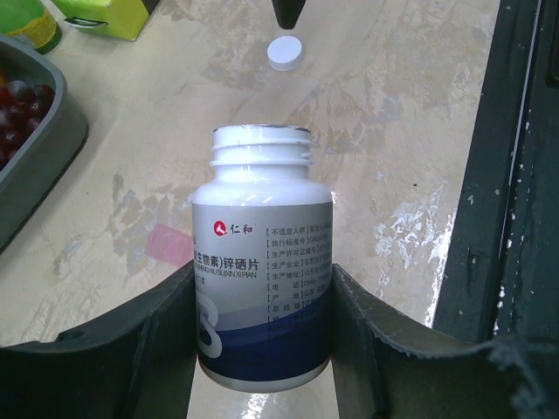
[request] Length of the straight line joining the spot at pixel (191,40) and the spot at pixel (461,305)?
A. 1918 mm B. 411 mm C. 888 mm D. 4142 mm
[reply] B. 411 mm
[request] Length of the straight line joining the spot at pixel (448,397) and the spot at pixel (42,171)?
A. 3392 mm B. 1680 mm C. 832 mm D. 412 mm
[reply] D. 412 mm
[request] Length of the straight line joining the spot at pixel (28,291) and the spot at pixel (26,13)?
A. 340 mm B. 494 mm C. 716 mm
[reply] A. 340 mm
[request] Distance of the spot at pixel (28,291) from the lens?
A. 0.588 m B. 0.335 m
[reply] B. 0.335 m
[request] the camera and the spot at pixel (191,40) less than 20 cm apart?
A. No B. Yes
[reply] A. No
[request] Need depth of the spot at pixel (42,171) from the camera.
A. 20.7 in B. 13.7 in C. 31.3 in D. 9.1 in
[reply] B. 13.7 in
